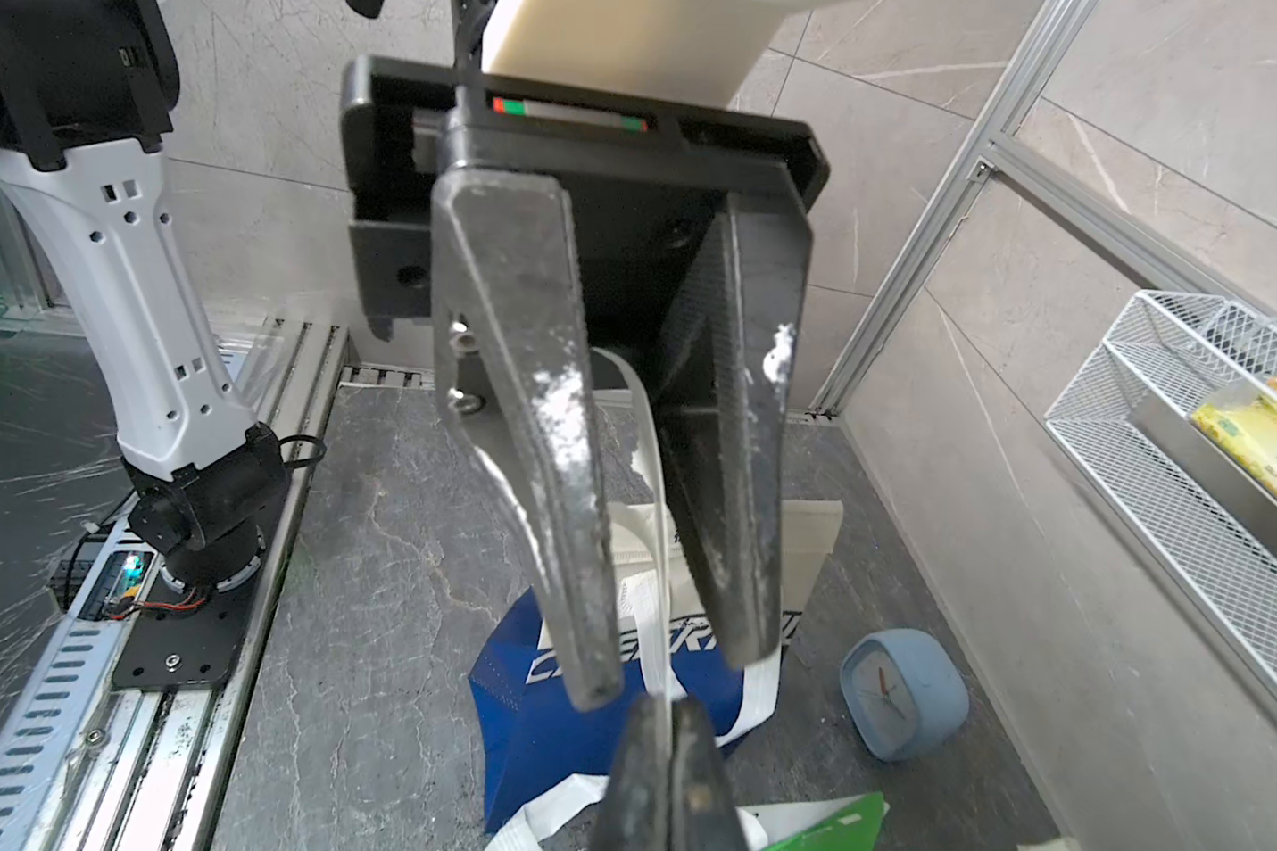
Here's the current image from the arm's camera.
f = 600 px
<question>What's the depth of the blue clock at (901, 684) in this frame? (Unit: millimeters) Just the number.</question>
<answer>534</answer>
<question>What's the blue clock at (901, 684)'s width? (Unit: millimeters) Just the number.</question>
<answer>106</answer>
